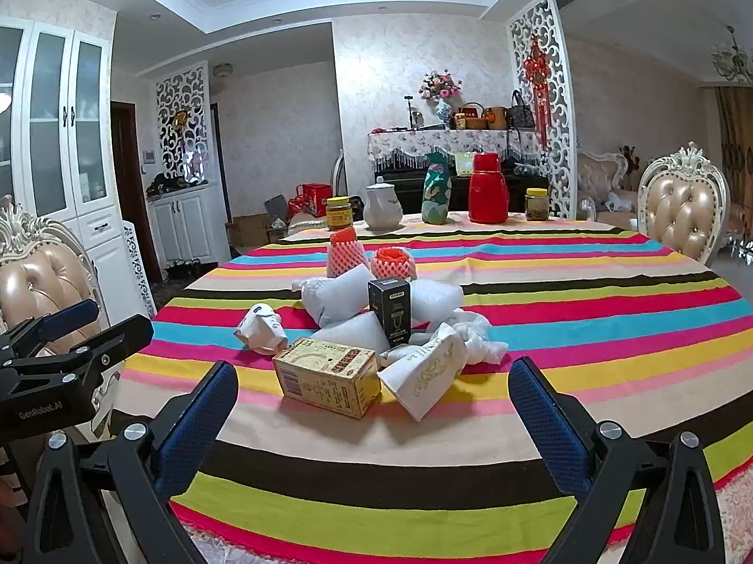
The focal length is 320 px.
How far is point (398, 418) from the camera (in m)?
0.288
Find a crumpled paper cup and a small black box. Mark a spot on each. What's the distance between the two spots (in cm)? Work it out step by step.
Crumpled paper cup: at (262, 328), depth: about 40.8 cm
Small black box: at (391, 310), depth: about 38.7 cm
Offset in the image plane: about 17.2 cm
Depth offset = 40.8 - 38.7 = 2.1 cm
Total distance = sqrt(offset in the image plane^2 + depth offset^2) = sqrt(17.2^2 + 2.1^2) = 17.3 cm
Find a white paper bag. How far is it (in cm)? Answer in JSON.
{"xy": [427, 377], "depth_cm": 28.5}
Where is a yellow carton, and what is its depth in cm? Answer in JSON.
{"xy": [326, 377], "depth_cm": 28.6}
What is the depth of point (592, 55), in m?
2.533
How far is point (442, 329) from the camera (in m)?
0.305
